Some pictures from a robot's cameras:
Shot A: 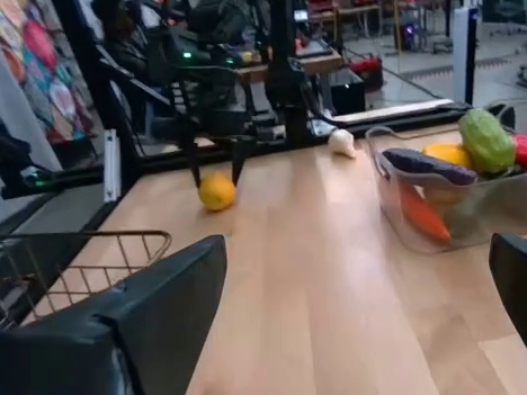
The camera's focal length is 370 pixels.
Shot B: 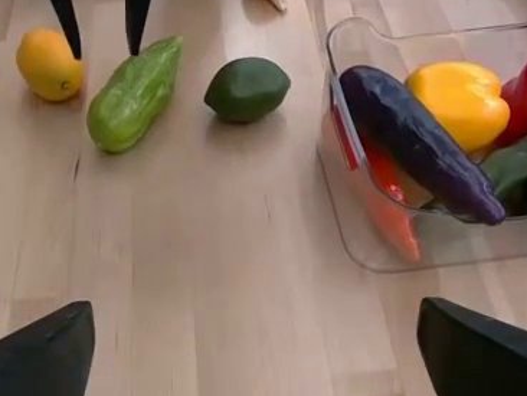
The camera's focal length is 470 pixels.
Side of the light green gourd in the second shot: left.
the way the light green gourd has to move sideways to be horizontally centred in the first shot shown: left.
